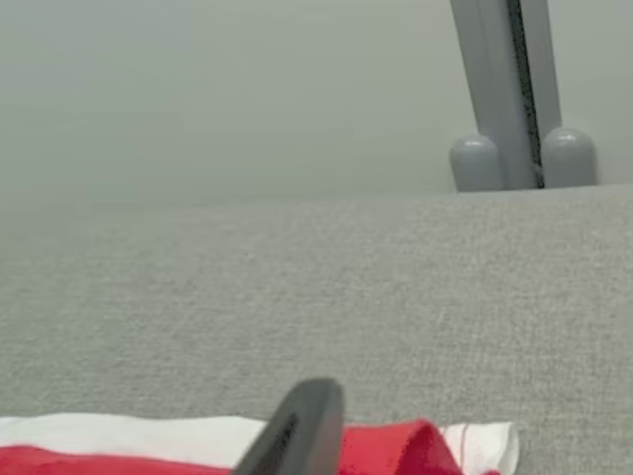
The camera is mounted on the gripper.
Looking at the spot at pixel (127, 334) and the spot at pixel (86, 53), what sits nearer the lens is the spot at pixel (127, 334).
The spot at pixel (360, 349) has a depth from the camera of twenty-five centimetres.
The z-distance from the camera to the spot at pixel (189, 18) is sixty-four centimetres.
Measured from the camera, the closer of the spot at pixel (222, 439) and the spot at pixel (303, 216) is the spot at pixel (222, 439).
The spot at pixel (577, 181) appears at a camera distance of fifty-eight centimetres.
